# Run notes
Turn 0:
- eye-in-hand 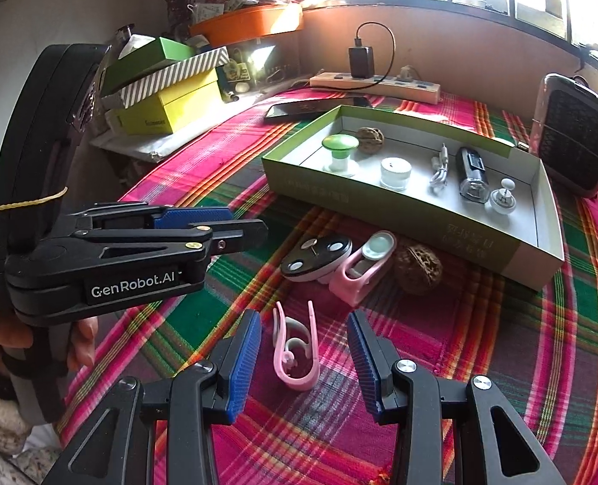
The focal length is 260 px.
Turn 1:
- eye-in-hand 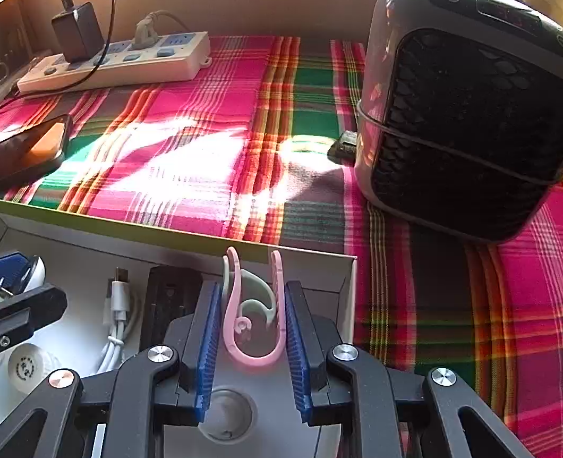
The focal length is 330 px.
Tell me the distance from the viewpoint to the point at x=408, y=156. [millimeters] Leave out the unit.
146

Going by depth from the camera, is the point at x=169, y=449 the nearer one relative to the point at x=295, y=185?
Yes

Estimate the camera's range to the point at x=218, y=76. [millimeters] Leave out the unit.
290

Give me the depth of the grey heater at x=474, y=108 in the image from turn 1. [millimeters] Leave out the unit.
114

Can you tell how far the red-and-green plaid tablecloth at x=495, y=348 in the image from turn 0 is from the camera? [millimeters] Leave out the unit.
111

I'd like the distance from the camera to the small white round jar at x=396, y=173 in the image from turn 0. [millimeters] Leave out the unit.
198

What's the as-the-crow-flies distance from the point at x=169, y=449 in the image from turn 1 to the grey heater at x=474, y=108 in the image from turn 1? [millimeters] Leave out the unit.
197

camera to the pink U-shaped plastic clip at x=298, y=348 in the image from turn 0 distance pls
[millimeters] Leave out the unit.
126

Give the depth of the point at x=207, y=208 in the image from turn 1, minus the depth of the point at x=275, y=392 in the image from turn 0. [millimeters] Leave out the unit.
73

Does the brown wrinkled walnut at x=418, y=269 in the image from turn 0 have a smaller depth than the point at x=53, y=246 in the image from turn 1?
Yes

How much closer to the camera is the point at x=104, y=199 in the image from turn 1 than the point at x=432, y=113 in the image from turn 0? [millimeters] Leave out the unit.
134

